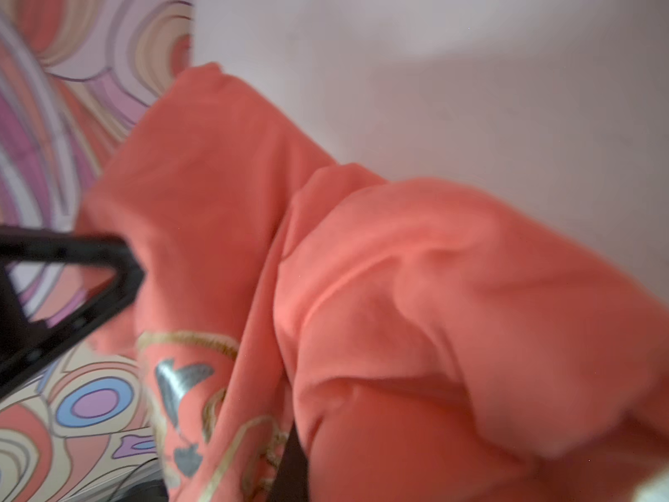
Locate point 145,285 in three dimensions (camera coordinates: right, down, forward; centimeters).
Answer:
(-7.7, 1.3, 11.1)

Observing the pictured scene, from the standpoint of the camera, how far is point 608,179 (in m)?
0.113

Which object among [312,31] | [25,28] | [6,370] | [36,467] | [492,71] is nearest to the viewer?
[6,370]

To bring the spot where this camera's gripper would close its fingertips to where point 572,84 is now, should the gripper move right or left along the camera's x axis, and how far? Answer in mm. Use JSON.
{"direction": "right", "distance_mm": 103}

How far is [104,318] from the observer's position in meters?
0.114

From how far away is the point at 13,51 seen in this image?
14.60 inches

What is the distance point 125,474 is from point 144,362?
2.538 feet

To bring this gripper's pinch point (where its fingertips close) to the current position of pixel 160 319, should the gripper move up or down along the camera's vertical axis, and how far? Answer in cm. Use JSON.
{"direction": "up", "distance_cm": 2.5}

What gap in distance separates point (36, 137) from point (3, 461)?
1.730 feet

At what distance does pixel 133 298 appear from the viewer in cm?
11.8

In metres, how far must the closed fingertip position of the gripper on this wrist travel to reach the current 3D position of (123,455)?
0.783

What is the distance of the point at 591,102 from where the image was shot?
116 millimetres

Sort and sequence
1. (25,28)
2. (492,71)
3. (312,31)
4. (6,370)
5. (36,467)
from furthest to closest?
(36,467)
(25,28)
(312,31)
(492,71)
(6,370)

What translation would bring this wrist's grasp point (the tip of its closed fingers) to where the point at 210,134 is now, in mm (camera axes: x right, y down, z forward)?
(-54, -101, 35)

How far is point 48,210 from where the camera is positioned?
1.421 feet

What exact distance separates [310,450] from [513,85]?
0.531ft

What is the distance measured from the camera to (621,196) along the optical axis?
0.111 meters

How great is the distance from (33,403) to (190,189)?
2.144ft

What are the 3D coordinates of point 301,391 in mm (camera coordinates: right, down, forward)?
(-10, 37, 80)

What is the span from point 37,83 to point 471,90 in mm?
582

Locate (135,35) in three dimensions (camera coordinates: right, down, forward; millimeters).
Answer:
(-334, -338, 455)

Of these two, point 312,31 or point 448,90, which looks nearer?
point 448,90

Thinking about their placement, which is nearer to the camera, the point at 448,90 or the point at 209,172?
the point at 209,172

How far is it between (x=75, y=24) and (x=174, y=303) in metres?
0.555

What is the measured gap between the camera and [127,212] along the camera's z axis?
0.112 m

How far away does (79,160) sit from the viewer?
0.446 metres

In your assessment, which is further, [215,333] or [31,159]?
[31,159]
